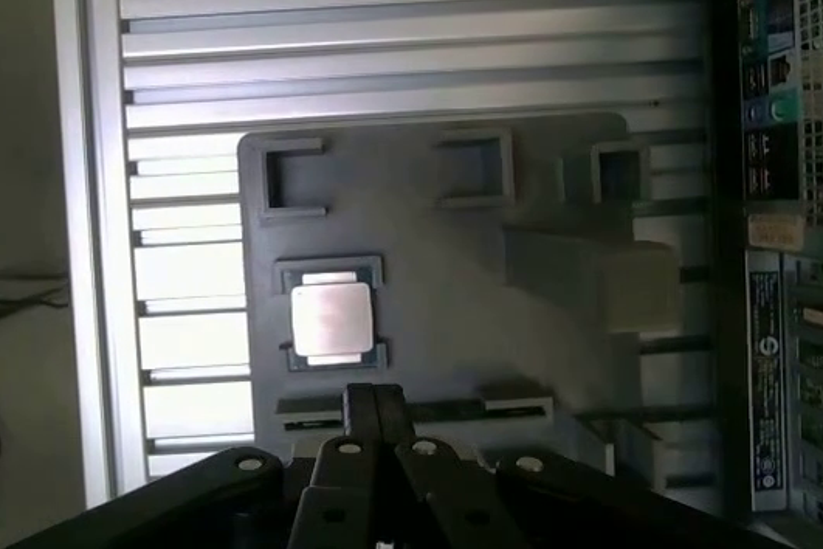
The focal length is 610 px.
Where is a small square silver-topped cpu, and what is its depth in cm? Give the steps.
Pixel: (330, 315)
Edge pixels: (291, 322), (370, 317)
Size in pixels = √((370 - 291)² + (322 - 317)²) = 79 px
True size ≈ 4.1 cm
Depth = focal length · true size / size in pixels = 610 · 4.1 / 79 = 31.7 cm
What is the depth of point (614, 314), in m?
0.20
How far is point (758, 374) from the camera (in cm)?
31.9
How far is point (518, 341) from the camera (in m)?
0.34
